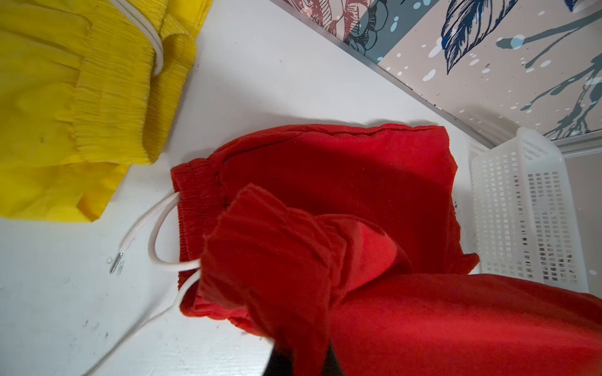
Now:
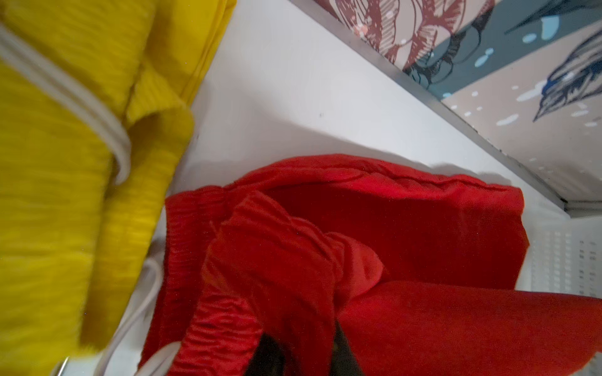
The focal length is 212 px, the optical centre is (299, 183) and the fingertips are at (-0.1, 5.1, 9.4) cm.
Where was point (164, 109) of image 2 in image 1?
[180, 33]
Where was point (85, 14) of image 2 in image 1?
out of view
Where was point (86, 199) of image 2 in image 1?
[141, 75]
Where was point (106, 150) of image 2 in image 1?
[151, 51]
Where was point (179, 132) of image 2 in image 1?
[187, 57]
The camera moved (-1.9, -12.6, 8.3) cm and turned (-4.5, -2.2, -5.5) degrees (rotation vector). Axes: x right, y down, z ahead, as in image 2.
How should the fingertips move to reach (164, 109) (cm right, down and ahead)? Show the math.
In image 1: (180, 33)
Lens distortion: small, but non-square pixels can throw off triangulation
Depth by eye ≈ 13.2 cm
Right of the camera ≈ -8.5 cm
Down from the camera ≈ -4.3 cm
Offset = (right, down, depth) - fingertips = (-8.5, -4.3, 13.2) - (-0.1, 5.1, 9.4) = (-8.4, -9.4, 3.8) cm
Is that point where the fingertips would close? no
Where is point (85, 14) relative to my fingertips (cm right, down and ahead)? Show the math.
In image 1: out of view, so can't triangulate
Depth by eye ≈ 10.3 cm
Right of the camera ≈ -10.5 cm
Down from the camera ≈ -7.7 cm
Offset = (right, down, depth) - fingertips = (-10.5, -7.7, 10.3) - (-0.1, 5.1, 9.4) = (-10.4, -12.8, 0.9) cm
Is that point where the fingertips would close? no
